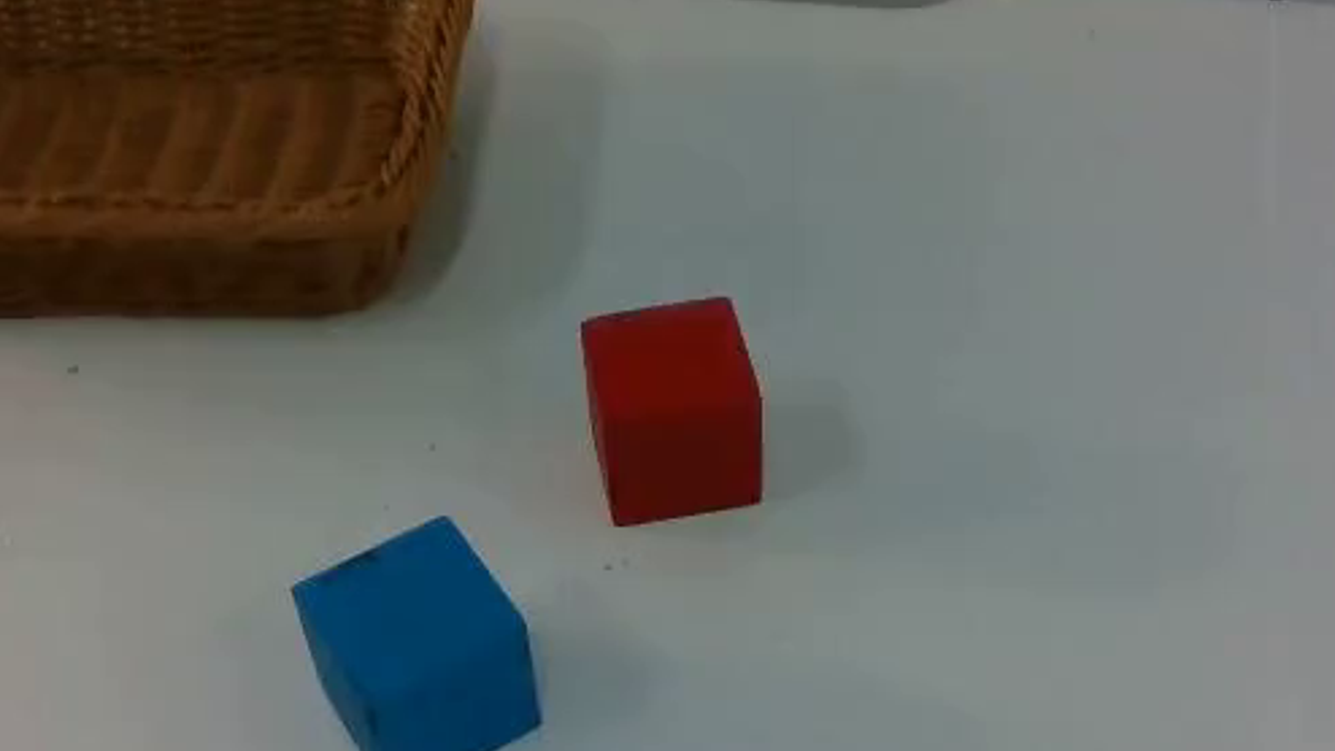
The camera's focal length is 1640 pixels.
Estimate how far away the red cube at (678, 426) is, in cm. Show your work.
Physical span ≈ 6.6 cm
Edge pixels: (659, 306), (693, 511)
Span in the image = sqrt((693 - 659)^2 + (511 - 306)^2) = 208 px
Depth = focal length * physical span / span in the image = 1640 * 6.6 / 208 = 52.0 cm
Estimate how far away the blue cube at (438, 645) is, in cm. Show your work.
Physical span ≈ 6.0 cm
Edge pixels: (330, 700), (514, 608)
Span in the image = sqrt((514 - 330)^2 + (700 - 608)^2) = 206 px
Depth = focal length * physical span / span in the image = 1640 * 6.0 / 206 = 47.8 cm
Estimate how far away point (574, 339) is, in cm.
59.3
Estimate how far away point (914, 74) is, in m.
0.687
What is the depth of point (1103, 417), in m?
0.554
